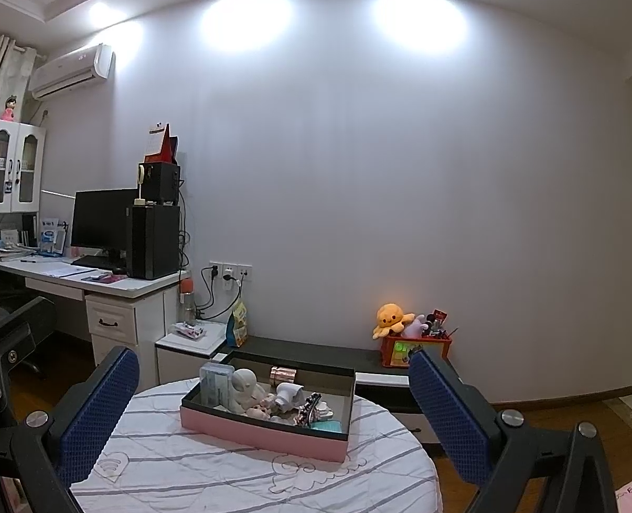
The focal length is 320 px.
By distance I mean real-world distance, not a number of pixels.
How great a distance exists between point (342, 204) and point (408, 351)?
0.777 meters

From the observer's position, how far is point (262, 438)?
1.419ft

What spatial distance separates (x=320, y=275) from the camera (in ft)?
5.345

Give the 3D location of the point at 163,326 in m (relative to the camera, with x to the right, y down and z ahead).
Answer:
(-0.737, 0.344, 1.428)

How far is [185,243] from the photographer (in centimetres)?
167.9

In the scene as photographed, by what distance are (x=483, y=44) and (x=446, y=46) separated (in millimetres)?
270

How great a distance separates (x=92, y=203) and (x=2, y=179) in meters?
0.881

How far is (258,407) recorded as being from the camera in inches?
19.35

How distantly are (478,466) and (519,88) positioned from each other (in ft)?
6.861

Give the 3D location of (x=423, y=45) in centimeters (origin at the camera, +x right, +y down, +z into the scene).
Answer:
(65.1, -118.0, 147.6)

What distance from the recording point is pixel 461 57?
146.2 cm

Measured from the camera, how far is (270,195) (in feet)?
5.299

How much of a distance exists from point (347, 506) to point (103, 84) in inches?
99.00

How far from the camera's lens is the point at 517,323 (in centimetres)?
155.6

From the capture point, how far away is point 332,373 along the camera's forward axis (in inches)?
25.12

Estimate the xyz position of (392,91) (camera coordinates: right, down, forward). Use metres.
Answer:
(0.425, -0.862, 1.519)

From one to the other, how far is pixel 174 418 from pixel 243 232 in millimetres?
1254

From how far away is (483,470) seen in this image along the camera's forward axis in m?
0.068

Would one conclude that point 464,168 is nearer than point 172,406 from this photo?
No

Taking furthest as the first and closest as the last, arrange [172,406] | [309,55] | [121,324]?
[309,55] > [121,324] > [172,406]

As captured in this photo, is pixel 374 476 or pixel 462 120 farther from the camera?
pixel 462 120

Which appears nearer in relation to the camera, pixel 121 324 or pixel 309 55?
pixel 121 324

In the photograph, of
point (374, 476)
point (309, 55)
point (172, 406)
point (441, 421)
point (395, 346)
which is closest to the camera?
point (441, 421)
